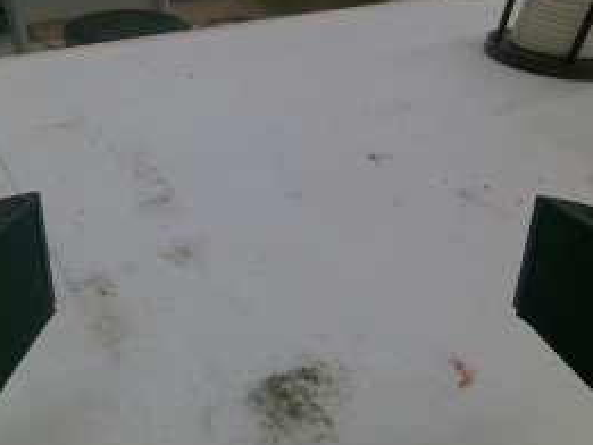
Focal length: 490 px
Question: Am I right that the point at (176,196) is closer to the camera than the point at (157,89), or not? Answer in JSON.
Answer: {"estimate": true}

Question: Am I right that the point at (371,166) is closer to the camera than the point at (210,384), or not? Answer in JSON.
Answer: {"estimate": false}

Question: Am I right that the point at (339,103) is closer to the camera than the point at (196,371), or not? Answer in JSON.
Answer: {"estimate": false}

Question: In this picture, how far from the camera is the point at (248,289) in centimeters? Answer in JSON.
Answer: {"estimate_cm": 18.3}

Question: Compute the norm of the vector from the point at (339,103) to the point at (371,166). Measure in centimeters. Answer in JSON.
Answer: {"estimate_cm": 8.3}

